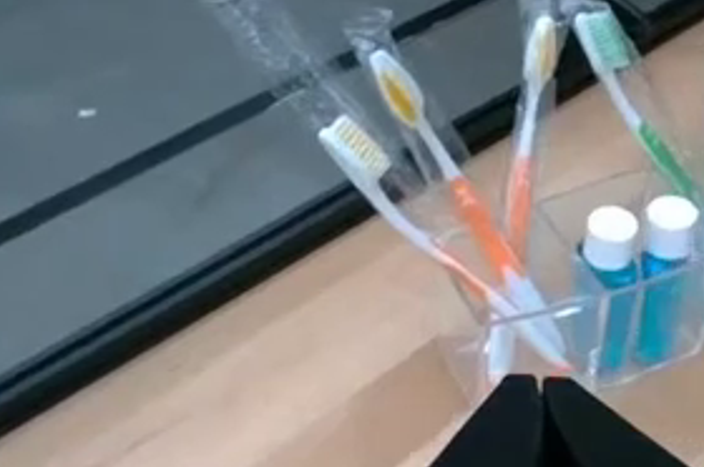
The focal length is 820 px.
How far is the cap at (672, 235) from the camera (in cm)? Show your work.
True size ≈ 3.0 cm
Opposite edges: (672, 197), (672, 259)
Apparent size = 259 - 197 = 62 px
Depth = focal length × true size / apparent size = 820 × 3.0 / 62 = 39.7 cm
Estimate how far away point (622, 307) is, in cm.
38.6
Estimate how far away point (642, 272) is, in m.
0.39
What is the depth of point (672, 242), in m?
0.38
